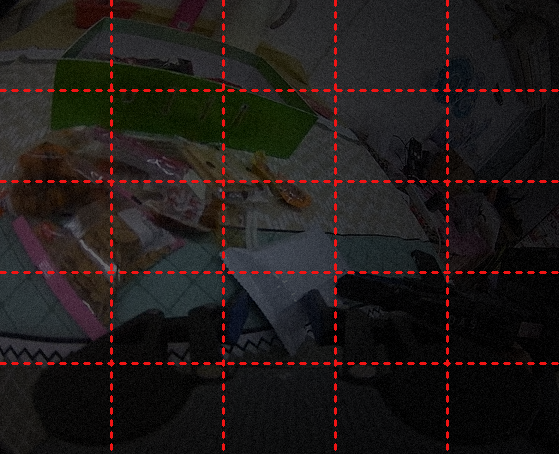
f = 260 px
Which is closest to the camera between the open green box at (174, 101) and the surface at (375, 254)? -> the open green box at (174, 101)
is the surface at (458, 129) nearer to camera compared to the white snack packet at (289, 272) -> no
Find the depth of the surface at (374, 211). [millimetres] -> 371 millimetres
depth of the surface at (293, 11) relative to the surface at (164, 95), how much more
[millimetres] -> 277 millimetres
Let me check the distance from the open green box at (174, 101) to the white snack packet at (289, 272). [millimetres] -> 173 millimetres
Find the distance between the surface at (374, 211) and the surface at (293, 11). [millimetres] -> 522 millimetres
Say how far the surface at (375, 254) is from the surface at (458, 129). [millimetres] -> 1510 millimetres
